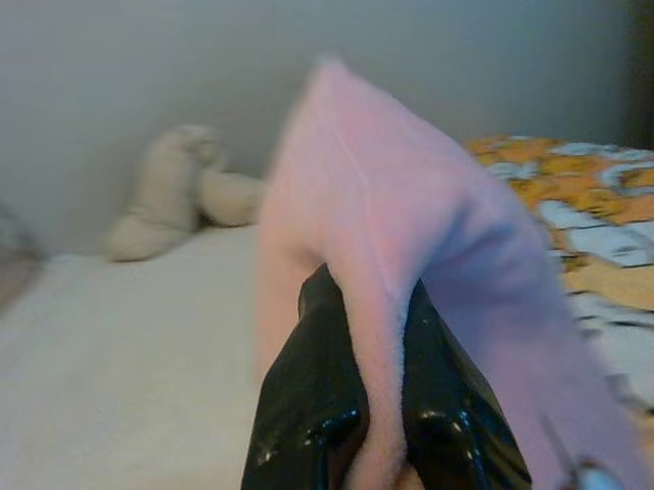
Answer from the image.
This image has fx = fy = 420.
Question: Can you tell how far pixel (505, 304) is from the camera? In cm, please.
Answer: 11.6 centimeters.

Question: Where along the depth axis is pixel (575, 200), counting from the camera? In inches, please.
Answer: That's 33.8 inches.

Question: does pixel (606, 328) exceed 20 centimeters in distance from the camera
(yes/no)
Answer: yes

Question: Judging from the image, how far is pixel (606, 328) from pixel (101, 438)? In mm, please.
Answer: Roughly 619 millimeters in a straight line.

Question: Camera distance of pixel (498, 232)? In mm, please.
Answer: I'd estimate 102 millimeters.

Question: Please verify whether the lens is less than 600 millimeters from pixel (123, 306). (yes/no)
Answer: no

